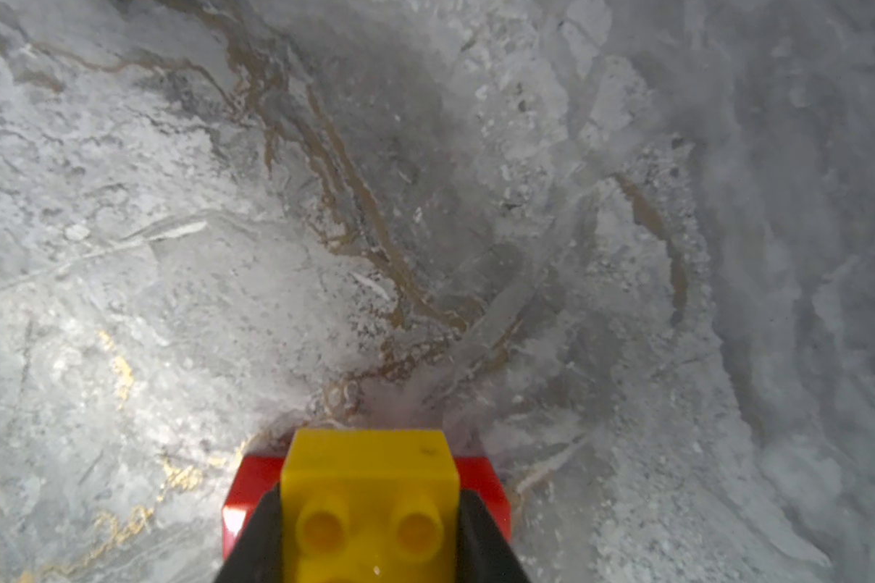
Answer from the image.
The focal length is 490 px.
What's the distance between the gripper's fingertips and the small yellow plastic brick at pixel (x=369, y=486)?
1.6 centimetres from the fingertips.
